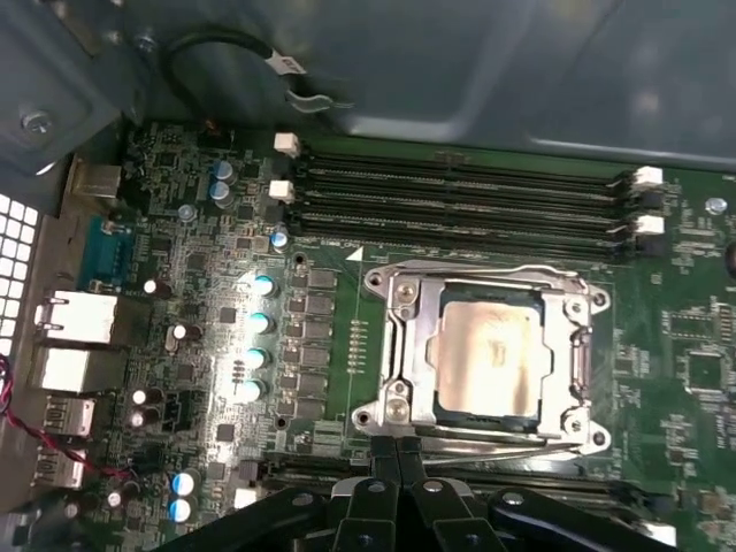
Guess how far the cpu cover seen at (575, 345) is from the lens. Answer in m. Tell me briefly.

It's about 0.181 m away.

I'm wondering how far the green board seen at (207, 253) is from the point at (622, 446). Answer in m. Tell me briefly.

It's about 0.186 m.

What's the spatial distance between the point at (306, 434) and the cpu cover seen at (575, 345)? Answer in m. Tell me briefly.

It comes to 0.112 m.

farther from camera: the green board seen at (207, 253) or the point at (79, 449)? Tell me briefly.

The green board seen at (207, 253) is further.

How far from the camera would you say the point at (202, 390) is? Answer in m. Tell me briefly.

0.181 m from the camera.

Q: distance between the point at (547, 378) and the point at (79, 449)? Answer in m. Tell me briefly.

I'd say 0.176 m.

